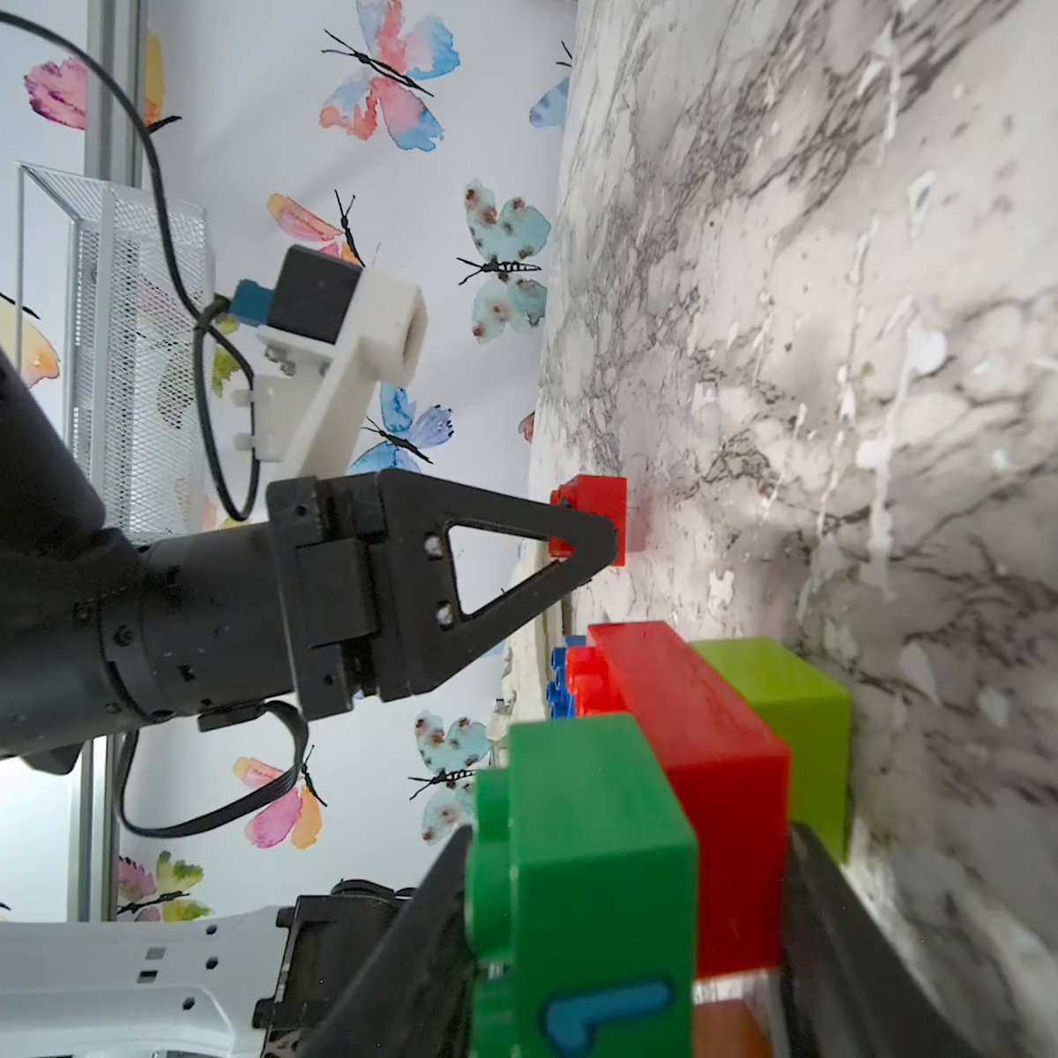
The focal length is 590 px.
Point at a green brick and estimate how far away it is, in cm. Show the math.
Location: (581, 857)
Opposite edges: (467, 886), (696, 886)
Size in the image = 696 − 467 = 229 px
True size ≈ 2.5 cm
Distance from the camera = focal length × true size / size in the image = 590 × 2.5 / 229 = 6.4 cm
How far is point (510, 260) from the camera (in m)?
0.64
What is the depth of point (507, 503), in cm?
19.0
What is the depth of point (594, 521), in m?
0.20
